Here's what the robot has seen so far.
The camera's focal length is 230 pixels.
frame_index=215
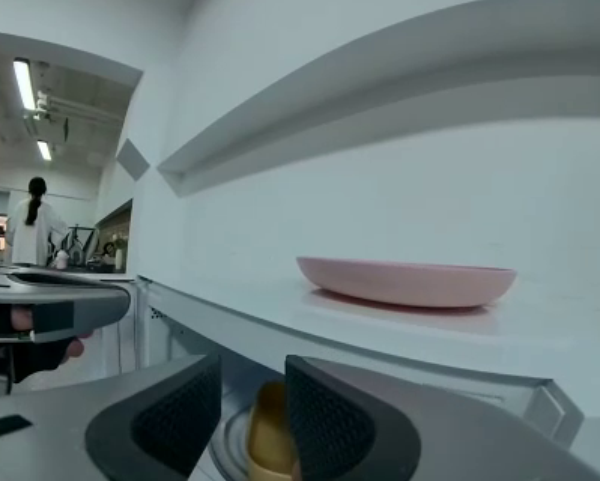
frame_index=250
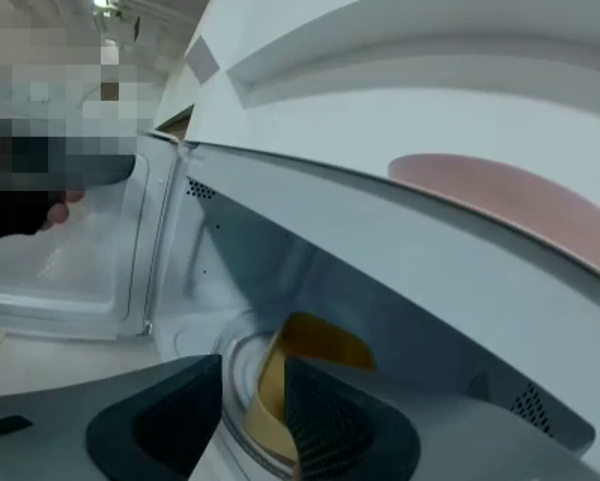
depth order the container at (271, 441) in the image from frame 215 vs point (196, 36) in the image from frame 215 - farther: point (196, 36) in the image from frame 215
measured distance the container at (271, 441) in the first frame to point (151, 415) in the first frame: 238 millimetres
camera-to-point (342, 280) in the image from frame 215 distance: 196 millimetres
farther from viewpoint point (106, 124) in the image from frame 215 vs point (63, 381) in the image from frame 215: point (106, 124) in the image from frame 215
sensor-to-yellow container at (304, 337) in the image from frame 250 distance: 260 millimetres
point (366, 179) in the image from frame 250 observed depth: 82 millimetres
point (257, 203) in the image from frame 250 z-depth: 120 millimetres
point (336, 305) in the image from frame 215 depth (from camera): 190 millimetres
